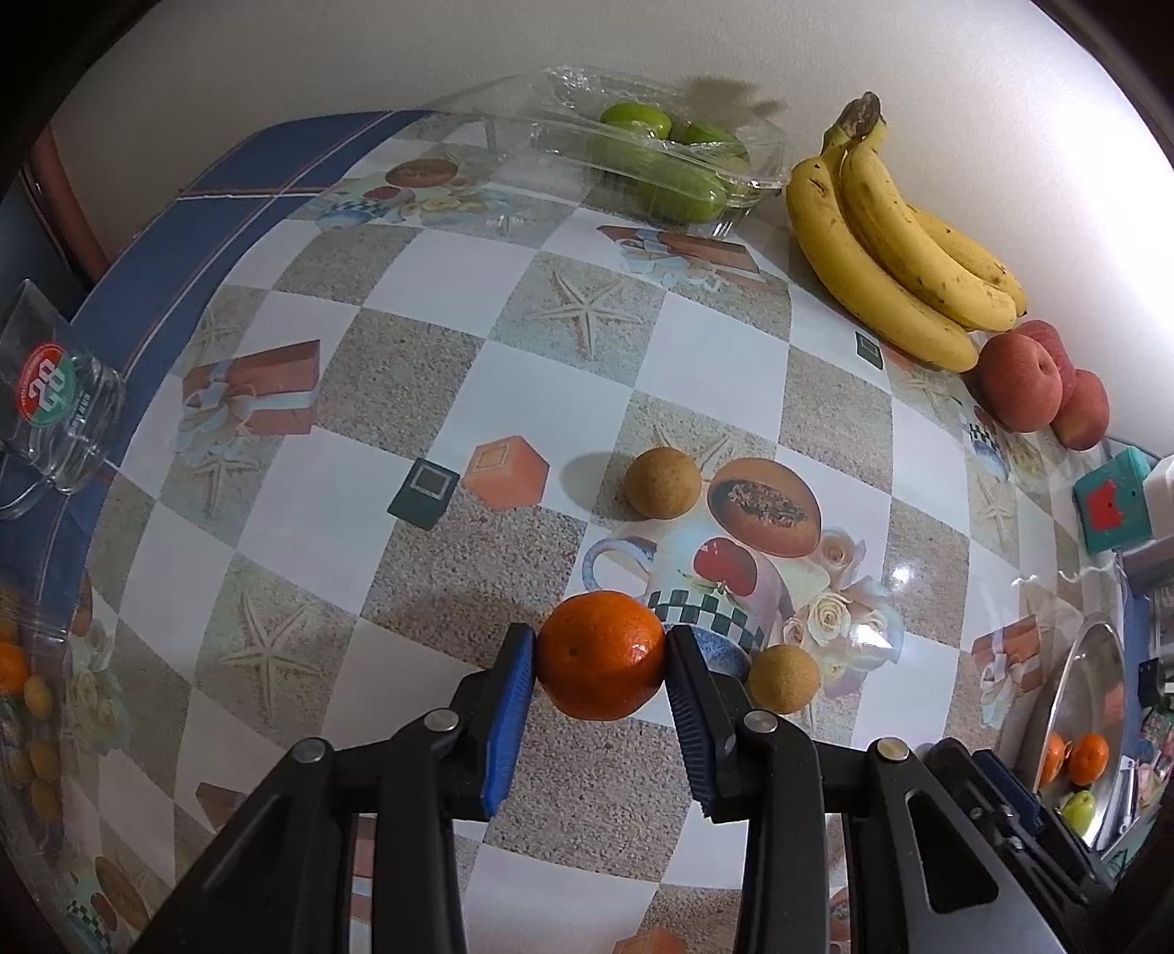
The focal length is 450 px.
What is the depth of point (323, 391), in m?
0.16
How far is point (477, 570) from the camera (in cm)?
15.3
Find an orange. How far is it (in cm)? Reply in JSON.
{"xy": [601, 643], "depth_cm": 10.8}
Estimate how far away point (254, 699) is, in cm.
12.4
